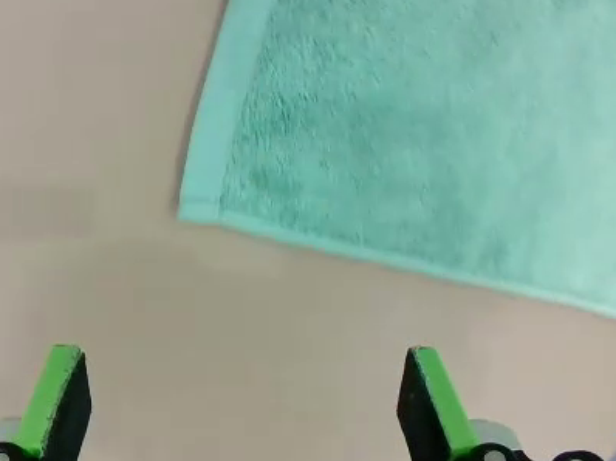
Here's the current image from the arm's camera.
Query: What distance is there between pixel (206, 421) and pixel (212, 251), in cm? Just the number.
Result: 10.6
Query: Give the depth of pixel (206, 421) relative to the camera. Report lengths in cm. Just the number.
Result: 29.3
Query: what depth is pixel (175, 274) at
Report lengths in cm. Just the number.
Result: 25.0
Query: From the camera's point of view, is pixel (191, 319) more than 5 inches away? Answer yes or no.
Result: yes
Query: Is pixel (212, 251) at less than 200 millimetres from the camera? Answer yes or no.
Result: no
